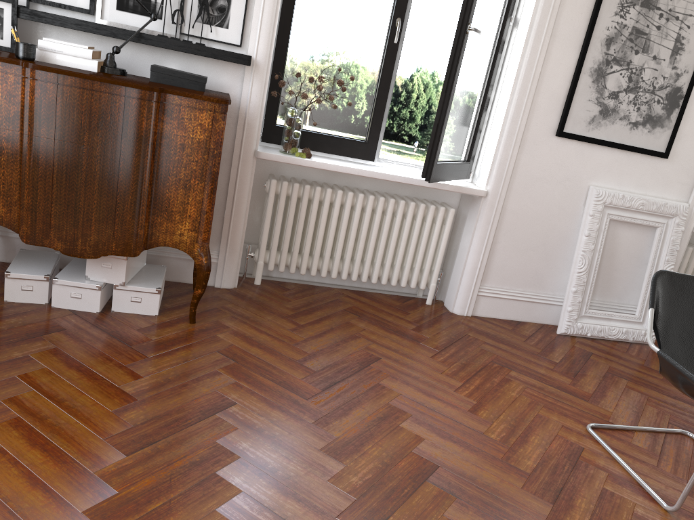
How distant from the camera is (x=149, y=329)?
311cm

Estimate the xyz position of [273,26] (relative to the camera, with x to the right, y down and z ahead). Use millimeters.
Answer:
(-419, -1410, 3427)

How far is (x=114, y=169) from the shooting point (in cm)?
286

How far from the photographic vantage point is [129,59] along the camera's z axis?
11.0 ft

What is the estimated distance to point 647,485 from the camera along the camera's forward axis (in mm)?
2608

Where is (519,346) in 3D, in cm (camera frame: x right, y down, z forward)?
(113, 48, 394)

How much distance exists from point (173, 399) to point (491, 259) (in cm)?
250

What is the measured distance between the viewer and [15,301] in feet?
10.2

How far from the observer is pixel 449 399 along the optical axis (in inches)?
120

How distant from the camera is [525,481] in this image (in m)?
2.49

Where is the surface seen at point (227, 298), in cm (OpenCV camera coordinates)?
(-74, 16, 372)

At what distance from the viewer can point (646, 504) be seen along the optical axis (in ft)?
8.22

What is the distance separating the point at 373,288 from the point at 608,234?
174 cm

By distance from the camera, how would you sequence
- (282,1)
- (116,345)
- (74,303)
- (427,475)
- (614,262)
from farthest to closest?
(614,262) → (282,1) → (74,303) → (116,345) → (427,475)

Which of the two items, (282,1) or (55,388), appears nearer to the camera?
(55,388)

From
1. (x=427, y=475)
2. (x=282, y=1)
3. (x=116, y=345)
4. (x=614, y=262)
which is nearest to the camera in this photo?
(x=427, y=475)

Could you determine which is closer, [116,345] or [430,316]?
[116,345]

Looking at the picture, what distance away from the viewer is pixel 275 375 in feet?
9.57

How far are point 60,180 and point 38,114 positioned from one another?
30 centimetres

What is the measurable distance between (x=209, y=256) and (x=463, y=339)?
1.71 metres

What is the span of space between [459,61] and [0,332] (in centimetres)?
275

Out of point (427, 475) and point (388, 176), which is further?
point (388, 176)

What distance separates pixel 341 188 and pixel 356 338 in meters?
1.21
